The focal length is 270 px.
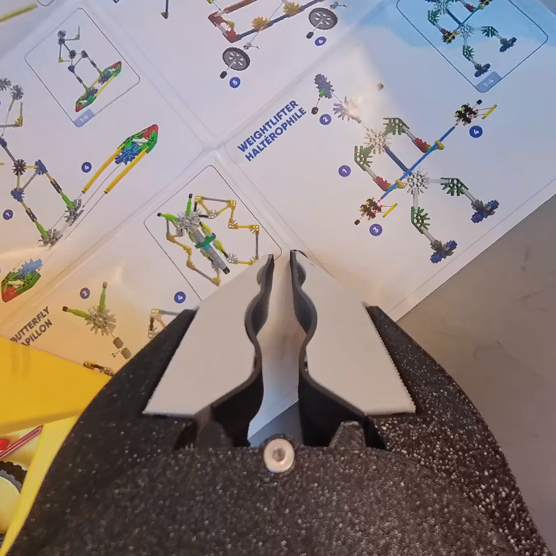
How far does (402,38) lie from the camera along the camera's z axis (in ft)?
0.522

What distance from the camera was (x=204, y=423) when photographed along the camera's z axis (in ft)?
0.203

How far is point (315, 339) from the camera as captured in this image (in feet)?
0.272

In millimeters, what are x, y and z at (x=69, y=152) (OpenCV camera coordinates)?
(-131, -78, 178)

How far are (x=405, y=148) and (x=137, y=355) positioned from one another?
16.5 cm

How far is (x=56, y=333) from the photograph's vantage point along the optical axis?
0.550 feet

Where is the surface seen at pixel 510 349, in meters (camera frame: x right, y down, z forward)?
(0.121, 0.037, 0.133)

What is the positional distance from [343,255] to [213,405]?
0.110 metres

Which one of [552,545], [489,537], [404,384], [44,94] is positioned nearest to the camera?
[489,537]

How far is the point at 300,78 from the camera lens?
0.541ft

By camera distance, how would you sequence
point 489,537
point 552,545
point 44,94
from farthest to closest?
point 44,94, point 552,545, point 489,537

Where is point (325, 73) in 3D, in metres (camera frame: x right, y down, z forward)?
(0.029, -0.121, 0.163)

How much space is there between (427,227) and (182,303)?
146 millimetres

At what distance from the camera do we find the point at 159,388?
0.227 feet

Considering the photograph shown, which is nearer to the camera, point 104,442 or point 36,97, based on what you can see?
point 104,442

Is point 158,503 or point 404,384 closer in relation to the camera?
point 158,503

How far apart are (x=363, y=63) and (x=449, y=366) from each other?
0.179m

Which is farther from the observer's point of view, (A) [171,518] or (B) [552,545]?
(B) [552,545]

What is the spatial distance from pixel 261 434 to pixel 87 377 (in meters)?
0.099

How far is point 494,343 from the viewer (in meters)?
0.134

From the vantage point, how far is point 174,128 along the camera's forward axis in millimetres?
171

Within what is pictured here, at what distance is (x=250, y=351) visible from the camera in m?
0.079

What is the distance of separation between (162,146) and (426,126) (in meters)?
0.156
